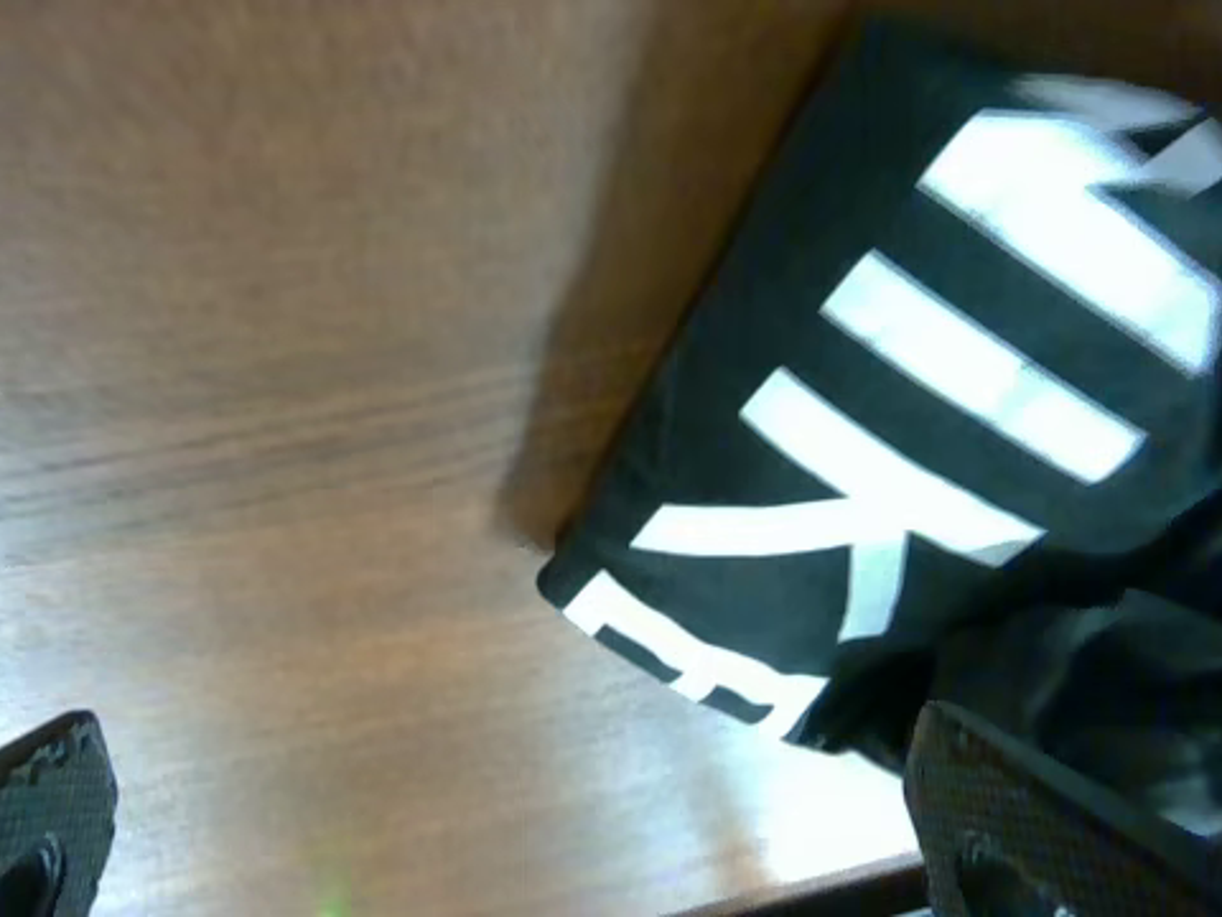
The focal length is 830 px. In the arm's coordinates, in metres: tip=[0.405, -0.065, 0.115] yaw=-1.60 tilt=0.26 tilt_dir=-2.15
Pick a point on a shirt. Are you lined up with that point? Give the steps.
Shirt: at (1024, 383)
Going straight down, the gripper lands at: (397, 309)
Error right in the image ≈ 0.123 m
Error up in the image ≈ 0.002 m
Image right, in the arm's axes = (cos(yaw), sin(yaw)) = (cos(-1.60), sin(-1.60)) = (-0.029, -1.000)
Image up, in the arm's axes = (-sin(yaw), cos(yaw)) = (1.000, -0.029)
Move = error right × image right + error up × image up = 0.123 × (-0.029, -1.000) + 0.002 × (1.000, -0.029) = (-0.002, -0.123) m
New position = tip + move = (0.405, -0.065) + (-0.002, -0.123) = (0.403, -0.188) m
Length of the move = √((-0.002)² + (-0.123)²) = 0.123 m
Lined up (within 0.02 m)? 0.123 ≥ 0.02, so no
